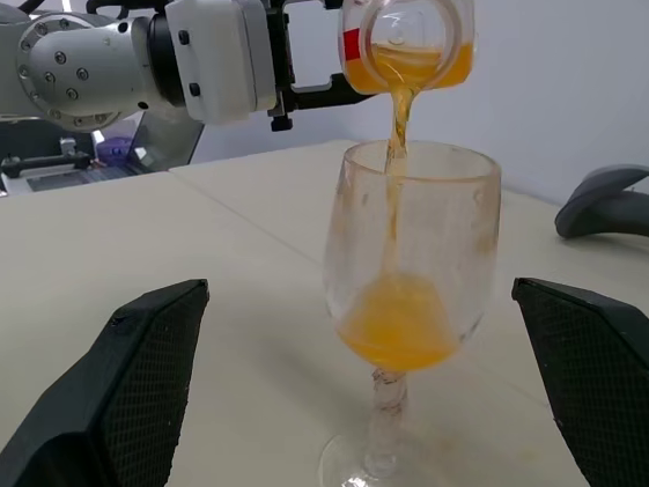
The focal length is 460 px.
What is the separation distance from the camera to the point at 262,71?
20.2 centimetres

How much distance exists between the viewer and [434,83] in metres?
0.173

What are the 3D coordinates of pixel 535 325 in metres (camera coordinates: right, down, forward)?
(0.044, 0.017, 0.095)

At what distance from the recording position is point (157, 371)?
0.072m

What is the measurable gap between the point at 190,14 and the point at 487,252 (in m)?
0.149

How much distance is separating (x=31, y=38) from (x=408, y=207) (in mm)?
205

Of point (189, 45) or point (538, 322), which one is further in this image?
point (189, 45)

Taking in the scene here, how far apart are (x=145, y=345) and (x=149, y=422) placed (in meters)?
0.012

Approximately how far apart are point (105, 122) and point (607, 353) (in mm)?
249

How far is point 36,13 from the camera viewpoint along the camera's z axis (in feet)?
0.762

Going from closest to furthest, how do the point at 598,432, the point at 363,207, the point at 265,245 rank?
the point at 598,432, the point at 363,207, the point at 265,245

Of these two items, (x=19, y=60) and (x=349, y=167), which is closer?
(x=349, y=167)

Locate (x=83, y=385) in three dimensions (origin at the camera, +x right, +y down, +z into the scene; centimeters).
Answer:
(-3.2, 1.9, 5.9)

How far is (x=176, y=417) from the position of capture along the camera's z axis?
80 millimetres

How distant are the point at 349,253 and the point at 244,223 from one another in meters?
0.399

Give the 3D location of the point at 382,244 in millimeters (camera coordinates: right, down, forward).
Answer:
(20, 0, 160)

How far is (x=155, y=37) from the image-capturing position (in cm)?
21.6

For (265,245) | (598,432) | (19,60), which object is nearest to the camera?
(598,432)

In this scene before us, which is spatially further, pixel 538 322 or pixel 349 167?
pixel 349 167

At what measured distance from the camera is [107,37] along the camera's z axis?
217mm

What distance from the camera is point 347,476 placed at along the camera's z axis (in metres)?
0.247

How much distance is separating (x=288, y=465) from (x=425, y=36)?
0.224 m

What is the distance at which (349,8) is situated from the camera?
170 millimetres
